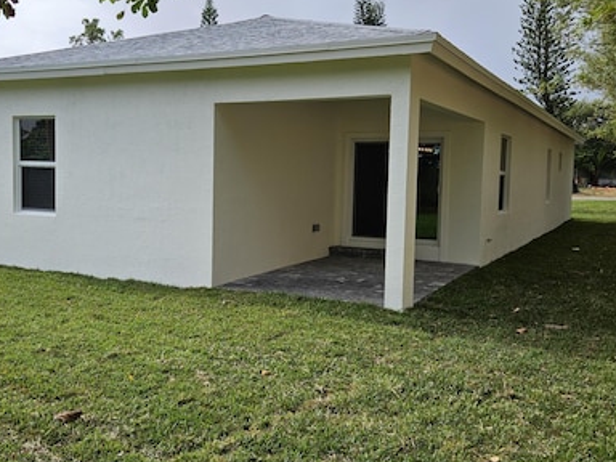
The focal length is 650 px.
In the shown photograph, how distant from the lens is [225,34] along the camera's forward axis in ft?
29.5

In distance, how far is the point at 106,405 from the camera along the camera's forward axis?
384 cm

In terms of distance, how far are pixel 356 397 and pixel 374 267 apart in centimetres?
570

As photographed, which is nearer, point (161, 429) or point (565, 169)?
point (161, 429)

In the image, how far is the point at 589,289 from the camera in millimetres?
8282

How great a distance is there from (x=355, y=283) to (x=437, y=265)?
2.34m

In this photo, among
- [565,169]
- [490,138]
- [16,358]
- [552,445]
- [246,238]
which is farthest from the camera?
[565,169]

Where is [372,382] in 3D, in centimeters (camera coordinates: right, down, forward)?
(43, 102, 444)

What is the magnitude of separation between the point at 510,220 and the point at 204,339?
8.30 m

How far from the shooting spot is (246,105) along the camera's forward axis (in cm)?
804

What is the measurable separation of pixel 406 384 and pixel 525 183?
33.0ft

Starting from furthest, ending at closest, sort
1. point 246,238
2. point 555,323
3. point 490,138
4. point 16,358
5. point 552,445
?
point 490,138
point 246,238
point 555,323
point 16,358
point 552,445

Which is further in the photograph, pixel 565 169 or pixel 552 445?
pixel 565 169

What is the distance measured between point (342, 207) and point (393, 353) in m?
6.15

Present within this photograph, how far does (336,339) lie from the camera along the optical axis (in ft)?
18.1

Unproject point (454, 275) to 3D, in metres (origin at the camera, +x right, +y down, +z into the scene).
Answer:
(2.03, 0.61, 9.25)

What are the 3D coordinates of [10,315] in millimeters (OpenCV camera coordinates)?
(-2821, 798, 5982)

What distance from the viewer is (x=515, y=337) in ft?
18.8

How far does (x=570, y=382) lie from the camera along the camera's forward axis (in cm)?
455

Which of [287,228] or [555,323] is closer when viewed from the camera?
[555,323]

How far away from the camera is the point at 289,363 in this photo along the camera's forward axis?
4801 millimetres

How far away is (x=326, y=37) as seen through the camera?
7208 millimetres

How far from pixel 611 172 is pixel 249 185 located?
149ft
